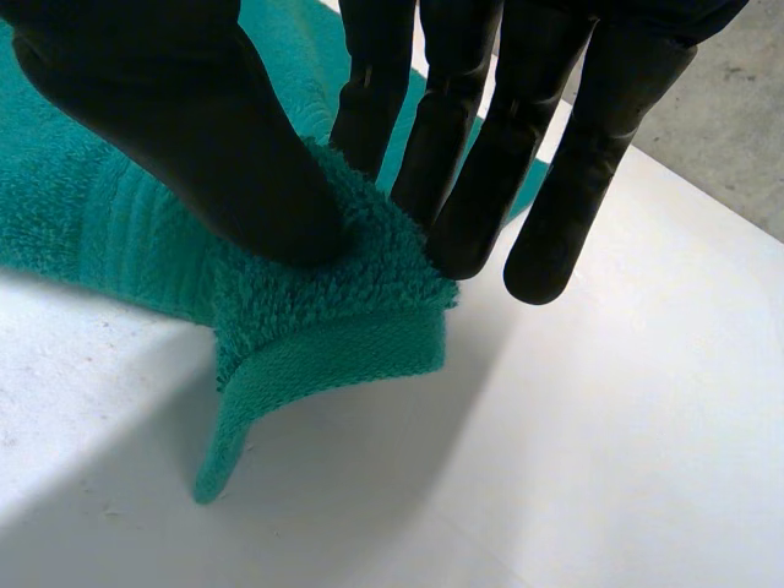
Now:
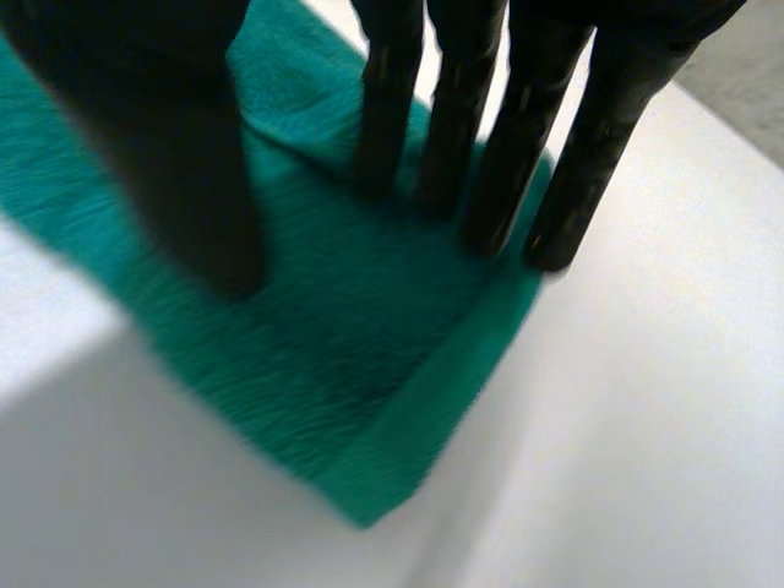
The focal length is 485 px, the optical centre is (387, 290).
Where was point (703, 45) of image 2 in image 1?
[666, 122]
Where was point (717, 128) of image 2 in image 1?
[690, 191]
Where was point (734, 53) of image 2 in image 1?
[694, 127]
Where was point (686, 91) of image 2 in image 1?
[657, 160]
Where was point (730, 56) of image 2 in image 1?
[691, 130]
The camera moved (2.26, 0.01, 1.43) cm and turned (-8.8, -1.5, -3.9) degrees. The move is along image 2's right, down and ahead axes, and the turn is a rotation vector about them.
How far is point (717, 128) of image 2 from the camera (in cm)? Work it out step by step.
In image 1: (690, 191)
Lens distortion: small
Without the rotation = (690, 191) rotated by (8.8, 1.5, 3.9) degrees = (730, 131)
Parallax in x = 730 − 717 = 13 px
Pixels from centre = 730 − 387 = 343 px
Depth = (focal length × move right − pixels from centre × move ahead) / parallax = (485 × 2.26 − 343 × 1.43) / 13 = (1096.1 − 490.49) / 13 = 605.61 / 13 = 46.6 cm
